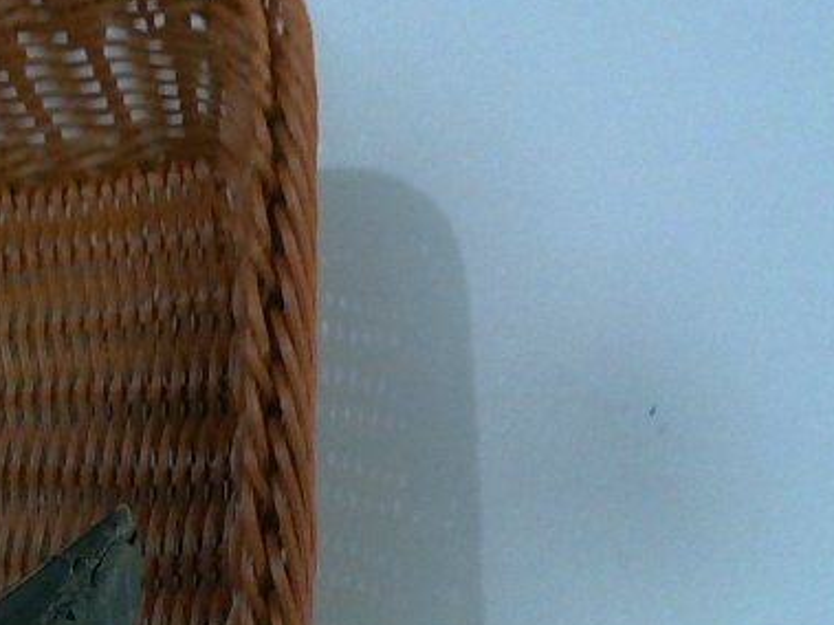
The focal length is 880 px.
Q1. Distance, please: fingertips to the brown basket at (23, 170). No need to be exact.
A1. The straight-line distance between the gripper tips and the brown basket at (23, 170) is 9 inches.

